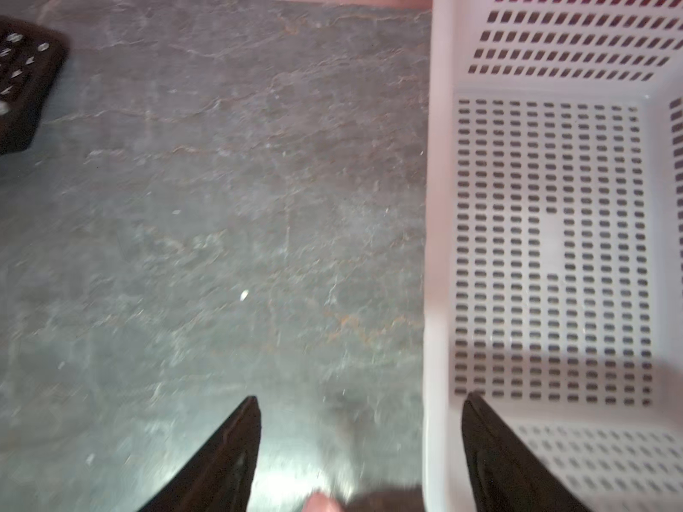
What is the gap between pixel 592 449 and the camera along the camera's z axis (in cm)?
20.4

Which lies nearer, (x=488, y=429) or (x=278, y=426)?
(x=488, y=429)

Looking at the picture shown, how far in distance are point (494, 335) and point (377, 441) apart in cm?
13.3

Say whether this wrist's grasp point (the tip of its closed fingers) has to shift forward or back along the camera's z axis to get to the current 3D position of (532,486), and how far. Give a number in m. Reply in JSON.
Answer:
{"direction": "back", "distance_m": 0.037}

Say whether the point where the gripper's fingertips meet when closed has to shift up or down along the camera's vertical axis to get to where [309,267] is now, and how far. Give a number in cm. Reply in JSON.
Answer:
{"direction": "up", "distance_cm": 3.8}

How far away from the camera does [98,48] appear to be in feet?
0.983

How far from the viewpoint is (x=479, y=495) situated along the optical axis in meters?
0.081

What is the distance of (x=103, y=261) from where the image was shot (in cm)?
28.0

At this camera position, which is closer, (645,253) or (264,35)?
(645,253)

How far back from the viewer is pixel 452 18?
16.8cm

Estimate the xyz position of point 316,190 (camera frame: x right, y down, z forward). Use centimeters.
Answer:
(-2.2, -5.8, 27.2)

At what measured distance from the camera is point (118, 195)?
0.933 ft

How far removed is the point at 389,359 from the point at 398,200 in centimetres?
13.5

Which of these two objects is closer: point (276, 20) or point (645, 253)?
point (645, 253)

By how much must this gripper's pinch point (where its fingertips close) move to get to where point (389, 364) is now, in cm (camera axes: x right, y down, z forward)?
(3.8, 4.1, 15.9)

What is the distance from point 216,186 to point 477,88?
261 millimetres

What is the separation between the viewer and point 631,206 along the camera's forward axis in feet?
0.796

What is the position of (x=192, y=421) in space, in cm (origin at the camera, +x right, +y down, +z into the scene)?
(-12.9, 13.5, 26.2)

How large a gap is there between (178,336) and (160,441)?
83mm

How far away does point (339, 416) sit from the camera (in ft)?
0.833

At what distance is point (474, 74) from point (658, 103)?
17.1cm

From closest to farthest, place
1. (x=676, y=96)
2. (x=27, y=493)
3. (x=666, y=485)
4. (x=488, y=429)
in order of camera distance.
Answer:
(x=488, y=429), (x=666, y=485), (x=676, y=96), (x=27, y=493)

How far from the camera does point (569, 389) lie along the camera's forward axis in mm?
236

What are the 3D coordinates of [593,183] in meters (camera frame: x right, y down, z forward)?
(0.229, -0.062, 0.247)

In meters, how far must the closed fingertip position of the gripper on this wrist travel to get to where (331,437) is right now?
0.186

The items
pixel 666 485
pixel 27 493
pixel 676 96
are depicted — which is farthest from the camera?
pixel 27 493

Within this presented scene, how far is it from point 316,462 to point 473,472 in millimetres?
209
